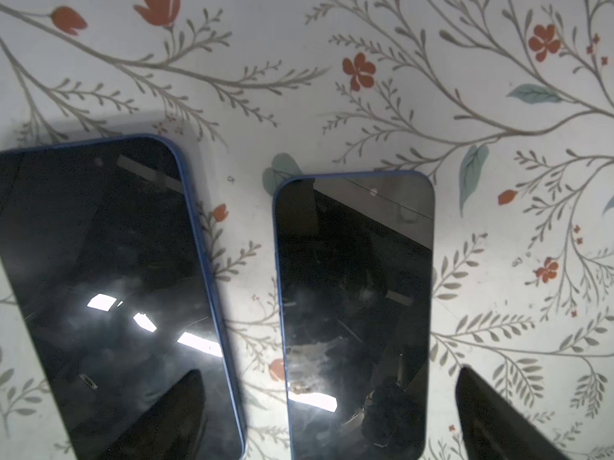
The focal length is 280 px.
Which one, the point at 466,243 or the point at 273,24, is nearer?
the point at 273,24

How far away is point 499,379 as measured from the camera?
0.151m

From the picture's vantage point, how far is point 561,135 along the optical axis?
128 millimetres

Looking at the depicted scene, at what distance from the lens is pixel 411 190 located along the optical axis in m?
0.119

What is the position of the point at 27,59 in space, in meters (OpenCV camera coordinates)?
(-0.101, -0.058, 0.109)

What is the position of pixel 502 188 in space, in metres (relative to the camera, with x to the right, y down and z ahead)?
(0.096, -0.019, 0.131)

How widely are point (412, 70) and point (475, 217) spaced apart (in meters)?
0.072

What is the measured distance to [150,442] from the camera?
0.072 m

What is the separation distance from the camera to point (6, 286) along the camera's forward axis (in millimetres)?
125

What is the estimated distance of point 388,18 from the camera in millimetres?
113

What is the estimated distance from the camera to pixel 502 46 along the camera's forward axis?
0.388 feet

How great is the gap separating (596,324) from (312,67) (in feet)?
0.665

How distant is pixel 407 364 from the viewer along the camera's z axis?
5.36 inches

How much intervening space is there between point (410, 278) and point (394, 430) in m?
0.077

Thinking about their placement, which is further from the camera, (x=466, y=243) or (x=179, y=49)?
(x=466, y=243)

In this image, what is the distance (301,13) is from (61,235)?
124 mm

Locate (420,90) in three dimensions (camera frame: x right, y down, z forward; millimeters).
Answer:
(51, -58, 120)

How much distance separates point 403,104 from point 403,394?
131 millimetres

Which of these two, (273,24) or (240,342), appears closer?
(273,24)

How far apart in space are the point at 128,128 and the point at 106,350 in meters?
0.087

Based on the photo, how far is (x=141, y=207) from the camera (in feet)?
0.375
